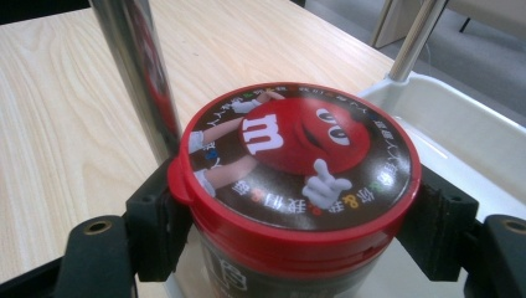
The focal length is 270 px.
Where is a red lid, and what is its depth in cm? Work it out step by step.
Position in the image: (294, 170)
Edge pixels: (185, 132), (399, 223)
Apparent size = sqrt((399 - 185)^2 + (223 - 132)^2) = 233 px
Actual size ≈ 6.1 cm
Distance from the camera = focal length * actual size / apparent size = 270 * 6.1 / 233 = 7.1 cm
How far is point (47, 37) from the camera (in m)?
0.331
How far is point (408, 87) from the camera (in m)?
0.195
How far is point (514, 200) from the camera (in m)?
0.176
